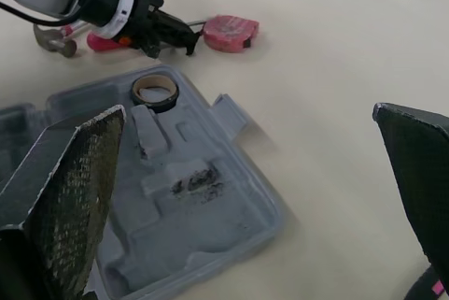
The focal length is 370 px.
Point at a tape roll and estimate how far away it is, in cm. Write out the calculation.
Position in the image: (155, 101)
Edge pixels: (131, 92), (178, 92)
Apparent size = 178 - 131 = 47 px
Real size ≈ 4.2 cm
Distance = focal length × real size / apparent size = 370 × 4.2 / 47 = 33.1 cm
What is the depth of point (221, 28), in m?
0.43
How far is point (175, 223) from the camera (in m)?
0.24
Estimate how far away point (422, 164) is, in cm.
8.0
